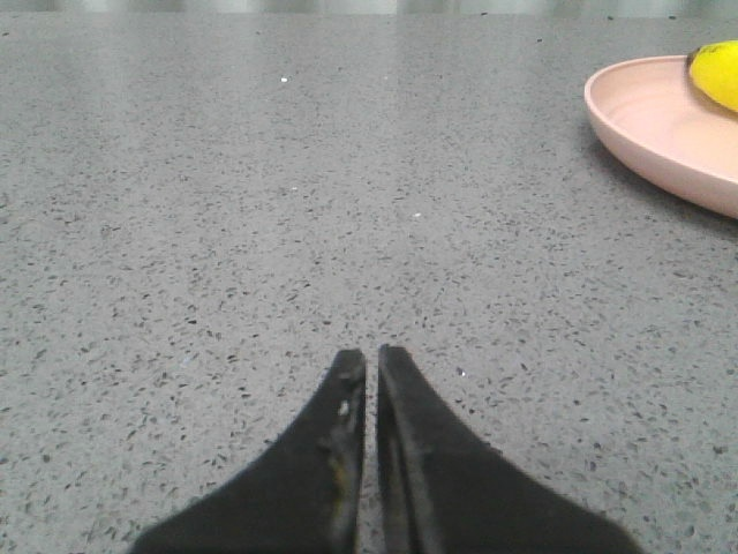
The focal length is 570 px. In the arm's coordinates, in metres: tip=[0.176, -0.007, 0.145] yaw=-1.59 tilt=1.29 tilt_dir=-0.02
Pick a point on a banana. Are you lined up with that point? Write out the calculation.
Banana: pixel (713, 62)
Where the gripper would land, going straight down: (357, 517)
Gap right in the image ≈ 0.203 m
Gap up in the image ≈ 0.267 m
Image right, in the arm's axes = (cos(yaw), sin(yaw)) = (cos(-1.59), sin(-1.59)) = (-0.019, -1.000)
Image up, in the arm's axes = (-sin(yaw), cos(yaw)) = (1.000, -0.019)
Move = gap right * image right + gap up * image up = 0.203 * (-0.019, -1.000) + 0.267 * (1.000, -0.019) = (0.263, -0.208) m
New position = tip + move = (0.176, -0.007) + (0.263, -0.208) = (0.439, -0.215) m
Distance to move = sqrt(0.263^2 + (-0.208)^2) = 0.335 m
Lined up (within 0.02 m)? 0.335 >= 0.02, so no
